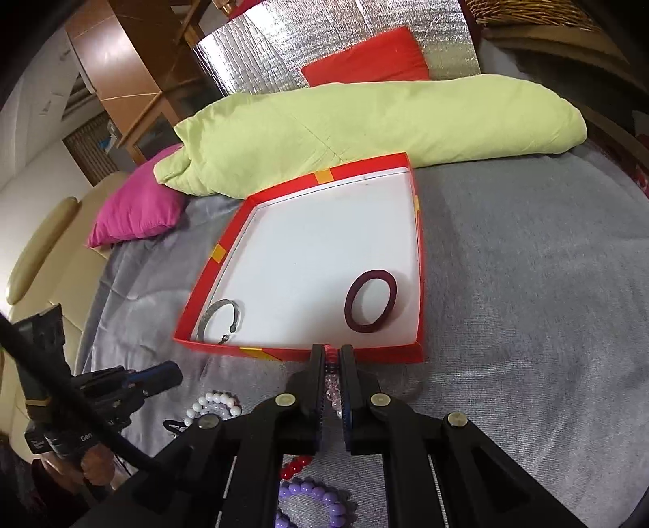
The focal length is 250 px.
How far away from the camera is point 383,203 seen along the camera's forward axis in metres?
0.276

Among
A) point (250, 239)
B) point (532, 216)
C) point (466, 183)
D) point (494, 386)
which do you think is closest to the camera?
point (494, 386)

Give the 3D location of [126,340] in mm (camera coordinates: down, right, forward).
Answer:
(106, -399, 365)

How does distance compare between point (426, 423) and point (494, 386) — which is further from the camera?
point (494, 386)

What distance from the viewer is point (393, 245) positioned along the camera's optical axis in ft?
0.756

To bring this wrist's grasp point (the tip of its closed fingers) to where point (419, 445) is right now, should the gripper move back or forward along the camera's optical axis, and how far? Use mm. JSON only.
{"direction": "back", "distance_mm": 75}

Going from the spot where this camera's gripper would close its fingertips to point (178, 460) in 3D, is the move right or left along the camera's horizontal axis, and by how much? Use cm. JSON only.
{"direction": "left", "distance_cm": 4.4}

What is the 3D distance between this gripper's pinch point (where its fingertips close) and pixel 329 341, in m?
0.067

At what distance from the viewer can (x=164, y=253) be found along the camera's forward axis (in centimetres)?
54.9

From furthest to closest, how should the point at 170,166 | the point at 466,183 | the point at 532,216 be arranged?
the point at 170,166
the point at 466,183
the point at 532,216

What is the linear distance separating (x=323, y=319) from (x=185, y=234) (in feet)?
1.728

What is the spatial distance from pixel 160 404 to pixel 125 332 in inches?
10.78

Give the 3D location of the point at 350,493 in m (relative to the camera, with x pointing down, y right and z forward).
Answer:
(0.134, 0.014, 0.121)

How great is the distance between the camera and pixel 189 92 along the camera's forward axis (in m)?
0.672

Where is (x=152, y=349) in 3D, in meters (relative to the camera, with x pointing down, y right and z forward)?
(0.095, -0.269, 0.303)

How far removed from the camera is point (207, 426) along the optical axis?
0.063 m

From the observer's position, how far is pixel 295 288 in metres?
0.248

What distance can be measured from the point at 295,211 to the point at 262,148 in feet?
0.472

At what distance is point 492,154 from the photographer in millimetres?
255

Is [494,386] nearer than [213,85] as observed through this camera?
Yes

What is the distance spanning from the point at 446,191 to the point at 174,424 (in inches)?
15.67

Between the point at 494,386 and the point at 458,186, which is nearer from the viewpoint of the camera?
the point at 494,386

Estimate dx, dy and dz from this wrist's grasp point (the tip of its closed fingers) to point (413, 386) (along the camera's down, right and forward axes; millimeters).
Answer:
(30, 55, 22)

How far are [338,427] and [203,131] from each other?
1.927 ft

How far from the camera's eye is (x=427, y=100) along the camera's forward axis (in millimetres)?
258

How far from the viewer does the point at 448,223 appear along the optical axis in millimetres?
227

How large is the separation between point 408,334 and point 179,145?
859 mm
